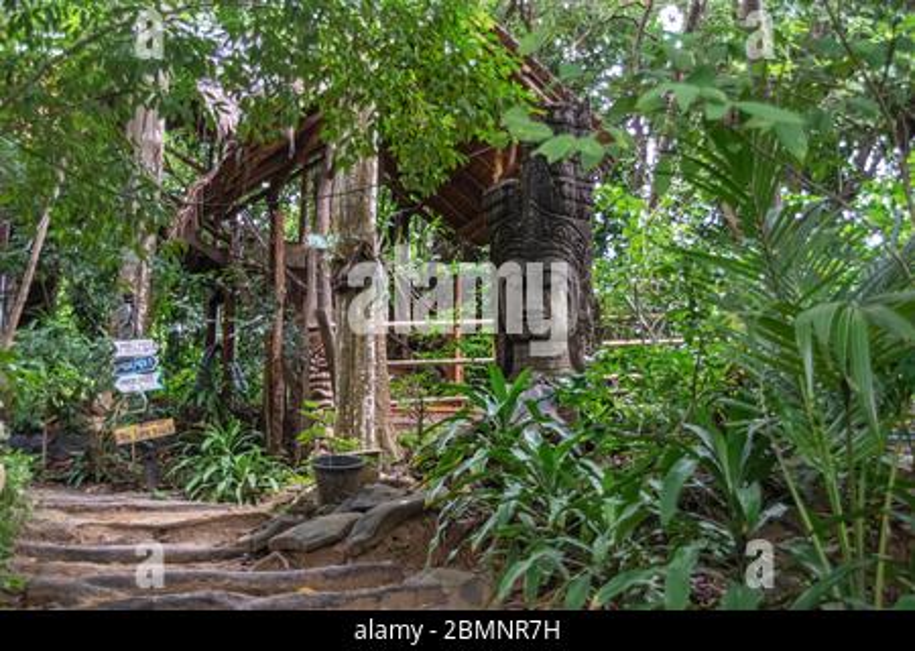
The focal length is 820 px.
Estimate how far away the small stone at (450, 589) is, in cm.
296.9
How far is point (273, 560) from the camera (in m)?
4.141
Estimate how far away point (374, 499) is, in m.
4.438
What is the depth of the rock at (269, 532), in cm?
457.8
